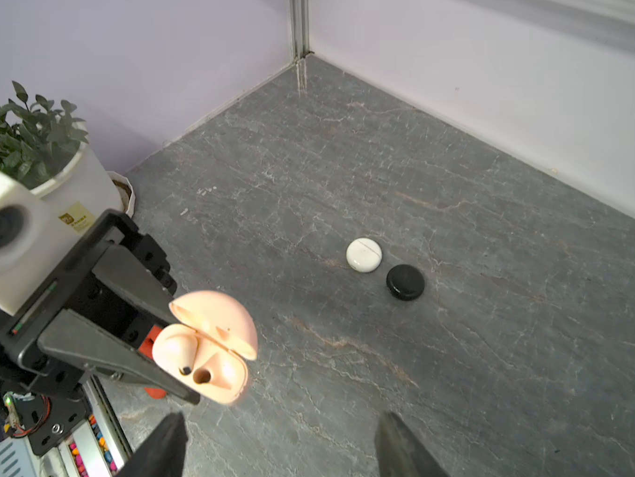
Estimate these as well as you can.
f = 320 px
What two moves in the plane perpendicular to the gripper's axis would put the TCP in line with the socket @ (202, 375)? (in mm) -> left by 35 mm; down by 29 mm
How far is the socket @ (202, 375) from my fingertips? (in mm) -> 66 mm
